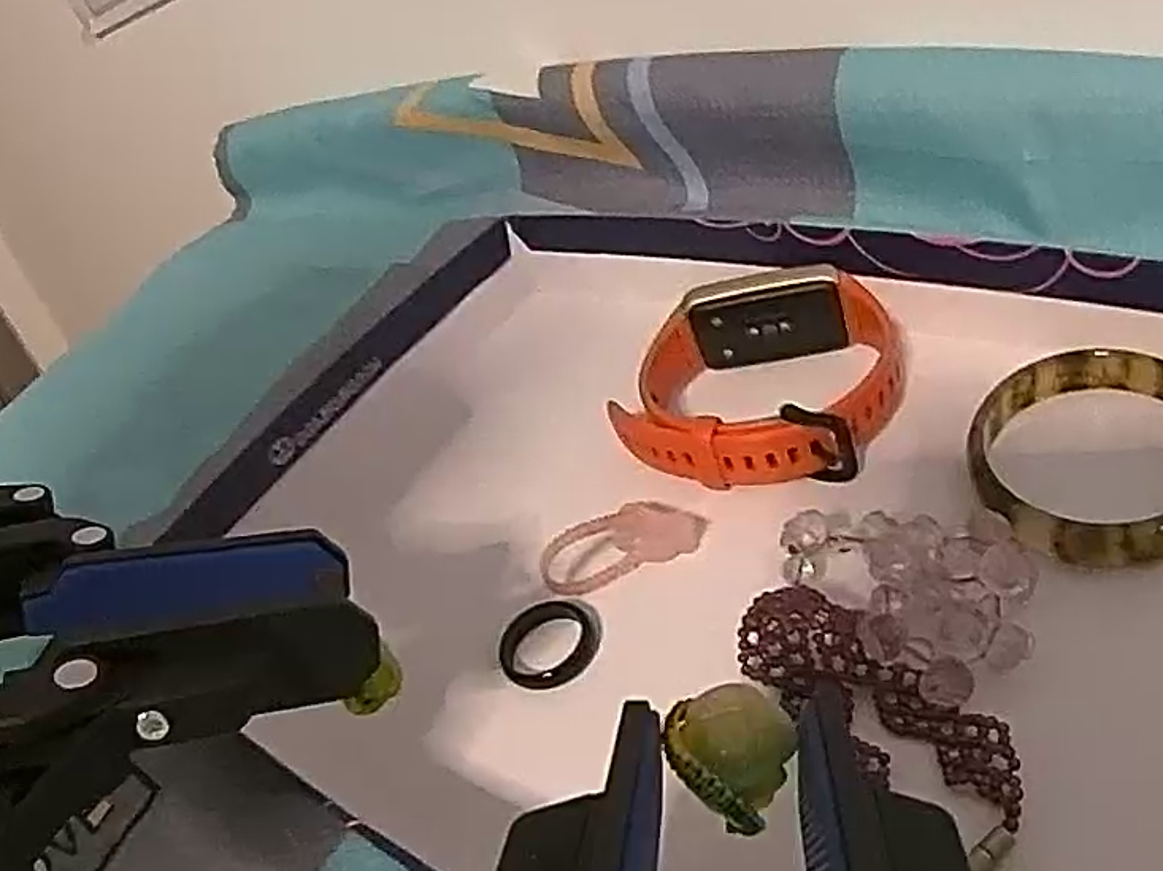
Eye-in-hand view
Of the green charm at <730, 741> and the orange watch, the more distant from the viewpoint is the orange watch.
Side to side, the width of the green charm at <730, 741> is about 2 cm.
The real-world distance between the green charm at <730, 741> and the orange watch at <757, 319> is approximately 15 cm.
